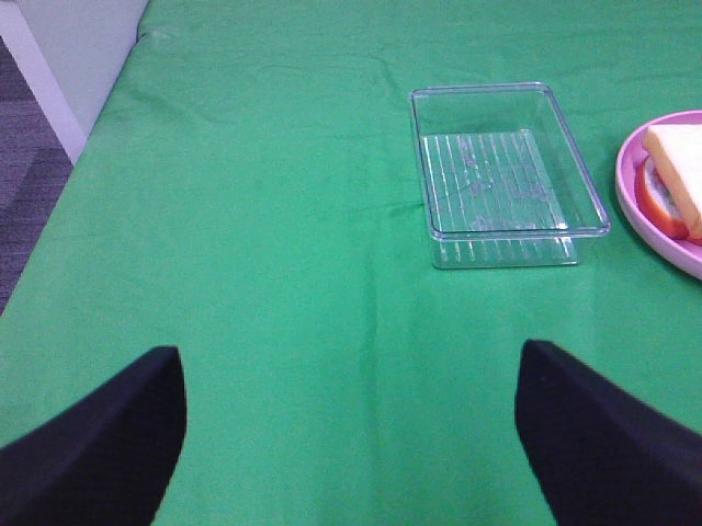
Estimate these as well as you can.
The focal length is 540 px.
1. how far away is the sandwich at pixel column 676, row 176 from the camera in this shot
(Unit: cm)
~43.7cm
2. depth from camera for the spot at column 332, row 358
(Unit: cm)
~39.2cm
3. The spot at column 498, row 505 farther than the spot at column 166, row 435 by? (Unit: cm)
~21.8cm
4. For this image, determine the depth of the spot at column 444, row 116. (Unit: cm)
~54.6cm
5. For my depth test, please say which of the spot at column 584, row 256 and the spot at column 461, row 90 is the farther object.
the spot at column 461, row 90
6. So how far away from us is the spot at column 568, row 179 in this picture? (Unit: cm)
~46.8cm
7. what's the real distance the spot at column 584, row 256 to the sandwich at pixel column 676, row 176
(Unit: cm)
~9.7cm
